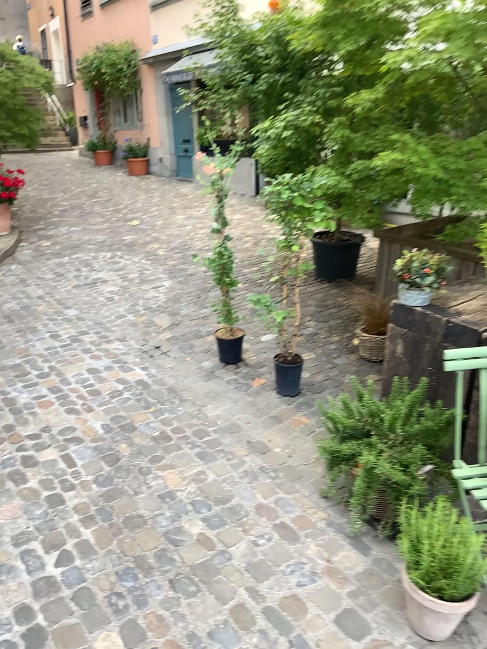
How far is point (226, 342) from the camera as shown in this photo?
11.4 ft

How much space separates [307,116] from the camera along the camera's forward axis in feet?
12.5

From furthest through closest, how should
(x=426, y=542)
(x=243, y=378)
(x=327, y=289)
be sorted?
(x=327, y=289) → (x=243, y=378) → (x=426, y=542)

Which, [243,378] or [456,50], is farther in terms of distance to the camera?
[243,378]

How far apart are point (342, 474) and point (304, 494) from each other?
22 centimetres

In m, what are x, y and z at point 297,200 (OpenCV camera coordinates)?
(0.29, -0.62, 2.88)

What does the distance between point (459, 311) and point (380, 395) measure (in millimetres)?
598

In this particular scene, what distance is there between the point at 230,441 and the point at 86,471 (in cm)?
72

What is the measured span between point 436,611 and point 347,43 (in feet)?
8.50

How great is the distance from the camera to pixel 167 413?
2.98 meters

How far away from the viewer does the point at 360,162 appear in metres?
3.30

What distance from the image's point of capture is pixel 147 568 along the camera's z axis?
1.92m

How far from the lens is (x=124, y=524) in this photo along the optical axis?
2129mm

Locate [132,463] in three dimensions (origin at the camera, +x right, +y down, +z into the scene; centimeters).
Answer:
(-52, 68, 251)

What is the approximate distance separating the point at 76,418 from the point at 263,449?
40.1 inches

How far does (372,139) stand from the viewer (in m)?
3.58

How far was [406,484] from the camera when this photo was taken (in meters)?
2.09

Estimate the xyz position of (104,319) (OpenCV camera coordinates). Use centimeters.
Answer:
(-111, 2, 434)

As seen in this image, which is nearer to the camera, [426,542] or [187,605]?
[426,542]

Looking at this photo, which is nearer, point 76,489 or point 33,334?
point 76,489

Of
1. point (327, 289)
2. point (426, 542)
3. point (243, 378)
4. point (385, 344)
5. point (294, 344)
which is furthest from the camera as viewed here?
point (327, 289)

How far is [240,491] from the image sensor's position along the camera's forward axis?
2348mm

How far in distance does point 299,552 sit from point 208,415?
109cm
